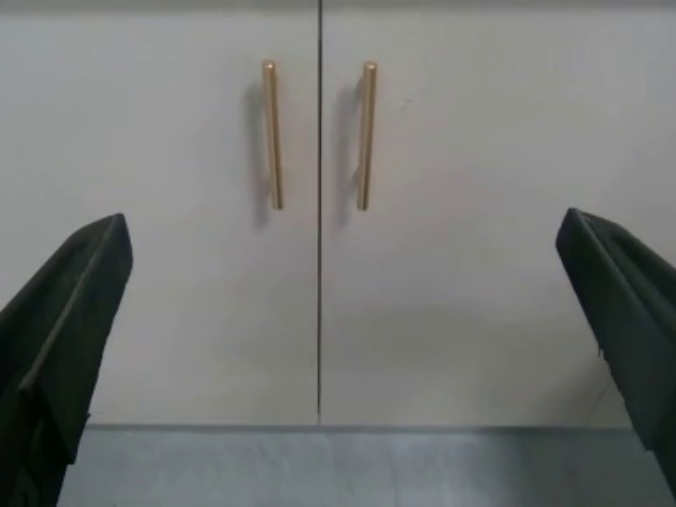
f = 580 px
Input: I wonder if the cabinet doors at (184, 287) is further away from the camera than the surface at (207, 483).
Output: no
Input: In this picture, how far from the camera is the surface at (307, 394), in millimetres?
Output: 791mm
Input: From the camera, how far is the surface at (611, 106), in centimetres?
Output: 50.1cm
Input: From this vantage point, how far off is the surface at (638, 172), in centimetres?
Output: 55.2cm
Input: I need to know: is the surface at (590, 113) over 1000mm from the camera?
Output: no
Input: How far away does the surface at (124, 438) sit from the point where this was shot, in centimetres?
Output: 92.8cm
